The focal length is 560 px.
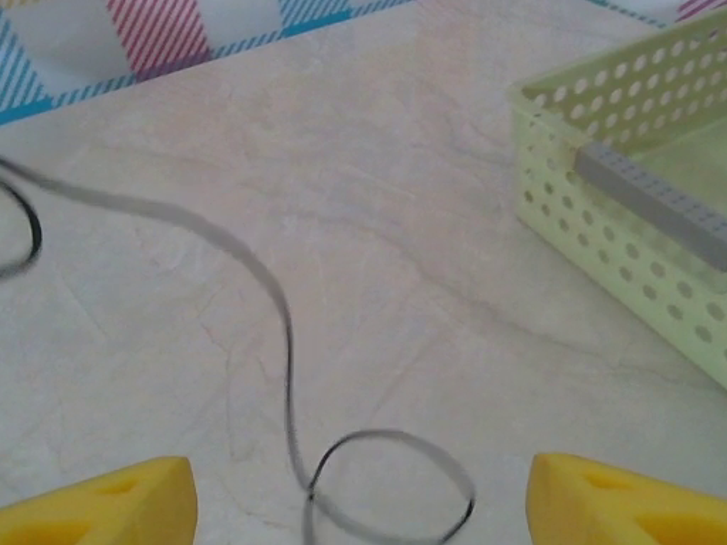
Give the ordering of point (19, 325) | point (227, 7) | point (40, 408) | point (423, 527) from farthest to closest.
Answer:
point (227, 7), point (19, 325), point (40, 408), point (423, 527)

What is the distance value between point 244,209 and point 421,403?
189 millimetres

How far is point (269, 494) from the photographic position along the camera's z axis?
0.233 meters

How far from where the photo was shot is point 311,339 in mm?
291

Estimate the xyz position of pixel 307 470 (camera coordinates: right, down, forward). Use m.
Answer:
(-0.024, 0.086, 0.240)

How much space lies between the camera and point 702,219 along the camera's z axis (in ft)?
0.681

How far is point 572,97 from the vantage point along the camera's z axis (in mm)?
314

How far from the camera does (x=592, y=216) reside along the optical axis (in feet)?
0.898

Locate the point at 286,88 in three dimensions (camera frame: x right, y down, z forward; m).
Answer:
(-0.069, -0.164, 0.497)

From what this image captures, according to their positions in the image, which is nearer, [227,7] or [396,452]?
[396,452]

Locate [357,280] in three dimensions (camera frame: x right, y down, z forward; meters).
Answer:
(-0.004, 0.004, 0.319)

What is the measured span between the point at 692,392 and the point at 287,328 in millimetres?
195

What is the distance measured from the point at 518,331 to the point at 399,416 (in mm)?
77

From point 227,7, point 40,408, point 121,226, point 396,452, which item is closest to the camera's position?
point 396,452

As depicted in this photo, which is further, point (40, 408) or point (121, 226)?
point (121, 226)

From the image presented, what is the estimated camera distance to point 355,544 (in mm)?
216

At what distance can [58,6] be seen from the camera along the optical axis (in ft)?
1.697

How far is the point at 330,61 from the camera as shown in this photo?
527 millimetres

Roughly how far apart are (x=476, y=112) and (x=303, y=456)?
303mm

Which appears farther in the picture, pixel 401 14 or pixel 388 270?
pixel 401 14

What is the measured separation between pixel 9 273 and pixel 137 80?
12.56 inches

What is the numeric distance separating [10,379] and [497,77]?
418 millimetres

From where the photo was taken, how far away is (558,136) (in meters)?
0.260
